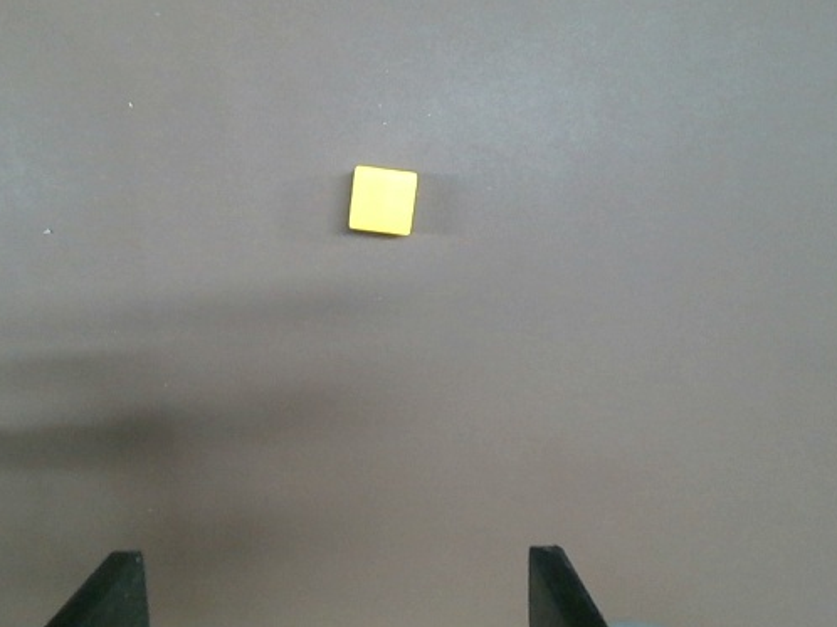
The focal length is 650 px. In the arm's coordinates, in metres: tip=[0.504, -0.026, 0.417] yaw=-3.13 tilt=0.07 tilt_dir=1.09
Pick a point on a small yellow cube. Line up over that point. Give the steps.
Small yellow cube: pixel (382, 197)
Where the gripper would land: (380, 302)
Gap right in the image ≈ 0.003 m
Gap up in the image ≈ 0.092 m
Image right, in the arm's axes = (cos(yaw), sin(yaw)) = (cos(-3.13), sin(-3.13)) = (-1.000, -0.012)
Image up, in the arm's axes = (-sin(yaw), cos(yaw)) = (0.012, -1.000)
Move = gap right * image right + gap up * image up = 0.003 * (-1.000, -0.012) + 0.092 * (0.012, -1.000) = (-0.002, -0.092) m
New position = tip + move = (0.504, -0.026) + (-0.002, -0.092) = (0.502, -0.118) m
Length of the move = sqrt((-0.002)^2 + (-0.092)^2) = 0.092 m
Lined up to begin with (within 0.02 m)? 0.092 >= 0.02, so no
